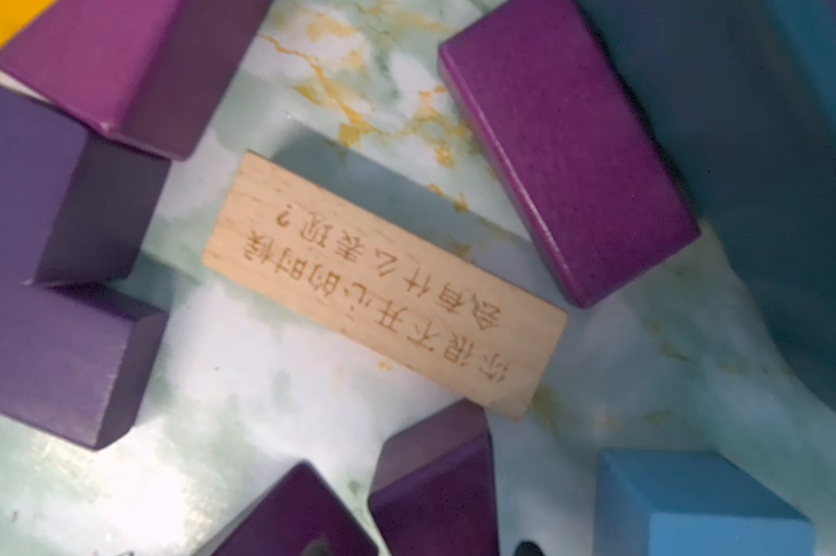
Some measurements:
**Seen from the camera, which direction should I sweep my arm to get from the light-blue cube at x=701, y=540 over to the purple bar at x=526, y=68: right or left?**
left

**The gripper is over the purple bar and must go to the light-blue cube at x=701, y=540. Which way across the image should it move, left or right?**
right

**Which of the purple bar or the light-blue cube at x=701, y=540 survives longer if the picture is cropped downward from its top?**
the light-blue cube

